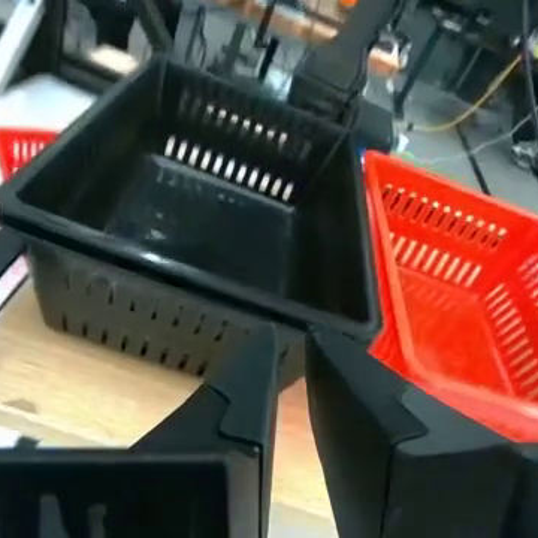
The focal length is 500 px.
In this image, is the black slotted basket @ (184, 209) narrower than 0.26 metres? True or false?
true

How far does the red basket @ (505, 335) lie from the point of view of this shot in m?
0.264

